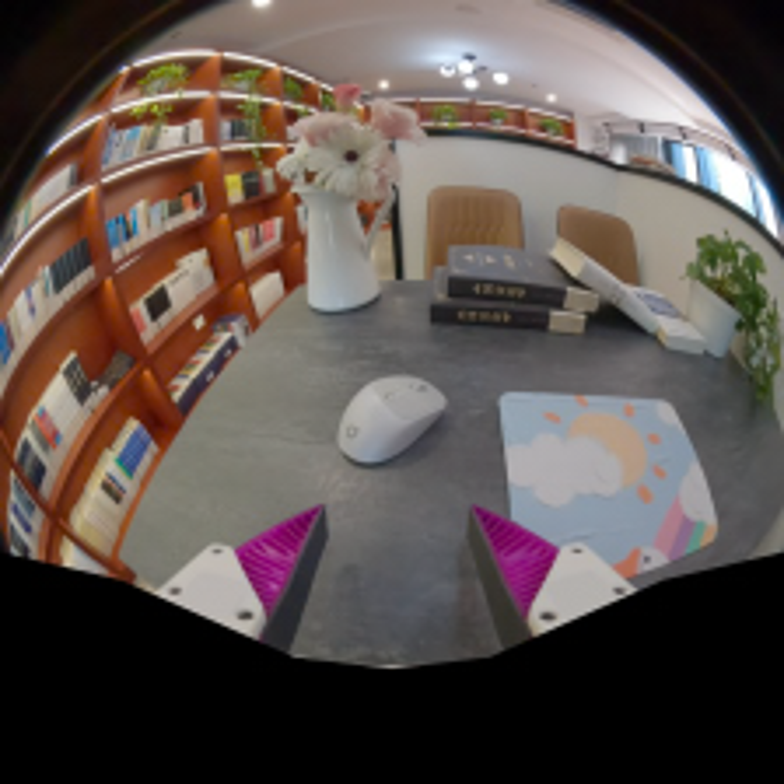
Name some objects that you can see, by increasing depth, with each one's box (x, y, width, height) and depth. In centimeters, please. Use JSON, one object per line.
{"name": "blue mouse pad", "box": [500, 392, 218, 186], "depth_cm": 20.8}
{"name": "white computer mouse", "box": [336, 374, 112, 92], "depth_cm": 25.1}
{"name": "black book", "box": [448, 245, 150, 67], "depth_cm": 40.7}
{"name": "black book", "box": [430, 266, 154, 66], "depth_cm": 41.2}
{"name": "white pitcher vase", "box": [294, 186, 102, 126], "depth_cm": 45.0}
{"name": "brown chair", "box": [556, 206, 84, 81], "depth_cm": 82.0}
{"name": "brown chair", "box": [427, 186, 98, 94], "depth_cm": 109.5}

